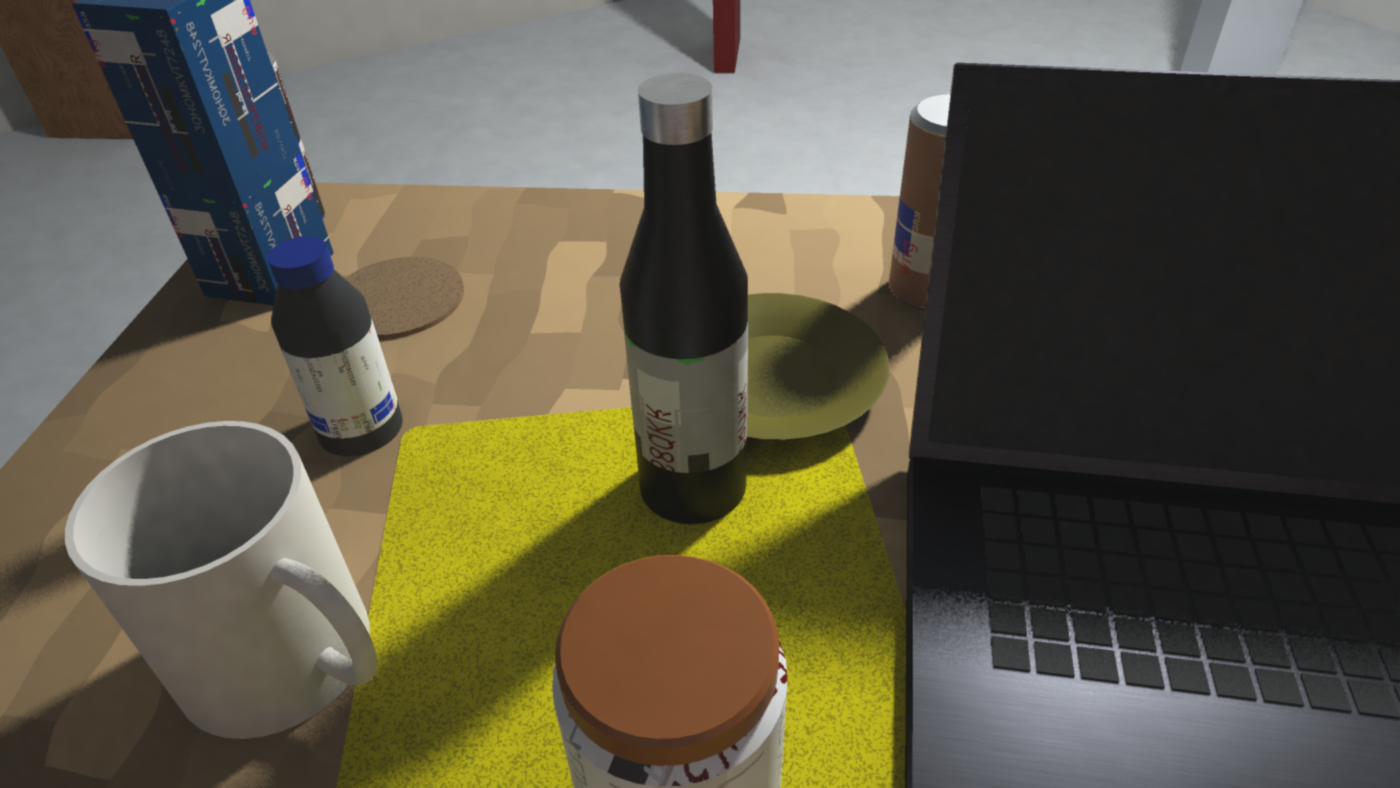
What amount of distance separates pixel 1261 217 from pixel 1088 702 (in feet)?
0.821

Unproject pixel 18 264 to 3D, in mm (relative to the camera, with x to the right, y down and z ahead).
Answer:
(-1322, -251, 1845)

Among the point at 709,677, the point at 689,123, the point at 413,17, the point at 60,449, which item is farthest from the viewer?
the point at 413,17

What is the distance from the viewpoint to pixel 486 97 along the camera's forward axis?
236.3 centimetres

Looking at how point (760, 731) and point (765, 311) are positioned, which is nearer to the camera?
point (760, 731)

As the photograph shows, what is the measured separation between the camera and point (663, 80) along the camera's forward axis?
0.388 m

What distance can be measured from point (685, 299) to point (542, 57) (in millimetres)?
2330

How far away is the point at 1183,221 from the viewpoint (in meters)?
0.472

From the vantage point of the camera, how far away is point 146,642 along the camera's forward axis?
0.380 m

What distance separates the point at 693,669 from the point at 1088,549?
260 mm

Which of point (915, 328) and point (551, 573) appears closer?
point (551, 573)

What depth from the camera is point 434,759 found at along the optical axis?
41.6 cm

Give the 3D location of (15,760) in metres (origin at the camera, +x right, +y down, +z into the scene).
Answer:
(-0.303, 0.162, 0.421)

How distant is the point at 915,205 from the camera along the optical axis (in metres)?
0.603

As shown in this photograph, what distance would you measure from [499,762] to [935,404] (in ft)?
0.936

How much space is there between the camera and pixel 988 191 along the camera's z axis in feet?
1.586

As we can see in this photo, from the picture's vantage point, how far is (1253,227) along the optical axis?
0.468 meters

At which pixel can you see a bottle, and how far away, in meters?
(685, 315), 0.421 meters
